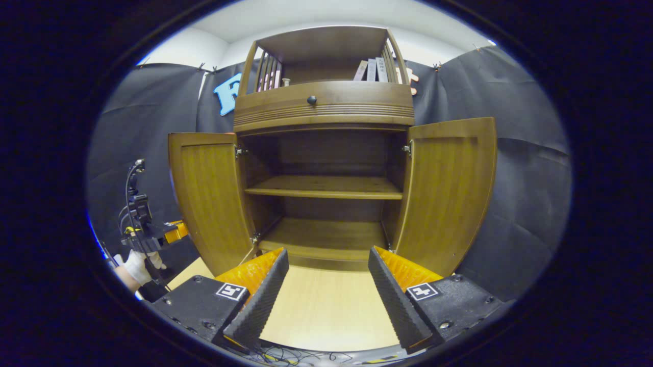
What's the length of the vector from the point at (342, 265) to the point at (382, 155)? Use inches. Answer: roughly 23.6 inches
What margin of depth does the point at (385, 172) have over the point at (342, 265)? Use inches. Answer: roughly 3.9 inches
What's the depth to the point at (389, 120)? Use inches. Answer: roughly 15.1 inches
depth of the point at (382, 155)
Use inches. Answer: roughly 28.7 inches
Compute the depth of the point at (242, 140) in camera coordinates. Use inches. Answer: roughly 18.7 inches
